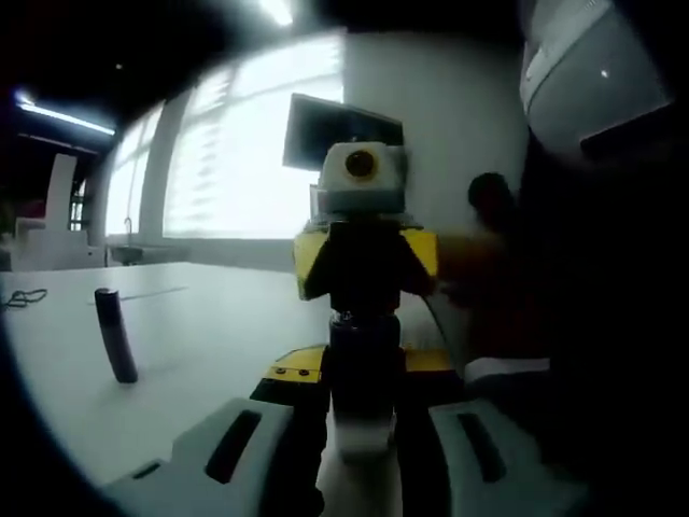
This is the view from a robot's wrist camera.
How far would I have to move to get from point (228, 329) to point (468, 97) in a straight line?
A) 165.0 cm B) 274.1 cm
A
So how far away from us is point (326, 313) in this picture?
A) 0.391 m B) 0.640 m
A
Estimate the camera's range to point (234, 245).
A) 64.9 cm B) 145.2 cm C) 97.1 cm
B
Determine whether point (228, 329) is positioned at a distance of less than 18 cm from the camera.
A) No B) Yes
A
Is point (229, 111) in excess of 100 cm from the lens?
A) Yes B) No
A
